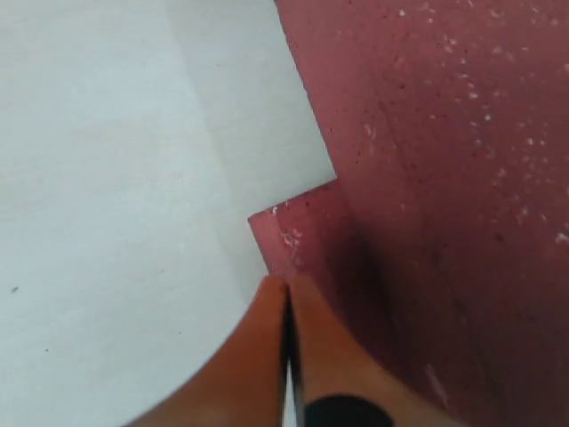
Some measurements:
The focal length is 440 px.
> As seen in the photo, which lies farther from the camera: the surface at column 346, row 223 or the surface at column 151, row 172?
surface at column 151, row 172
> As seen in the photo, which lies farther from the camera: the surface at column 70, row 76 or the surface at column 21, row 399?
surface at column 70, row 76
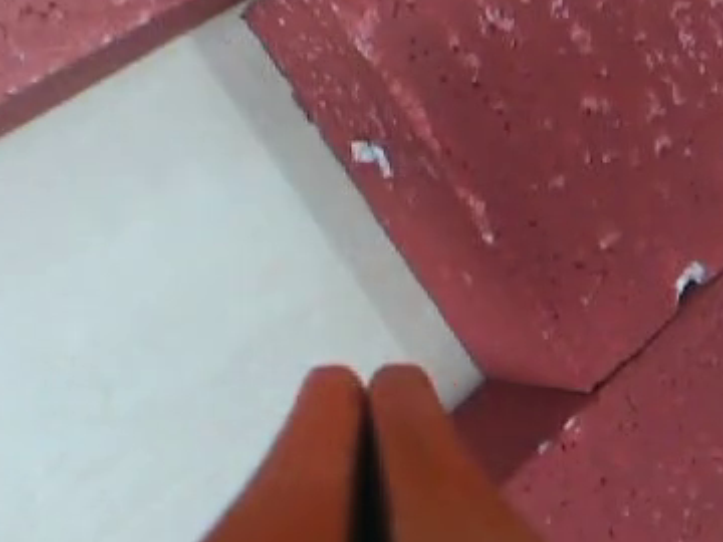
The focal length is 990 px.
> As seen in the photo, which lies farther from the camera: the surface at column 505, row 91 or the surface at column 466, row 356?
surface at column 466, row 356
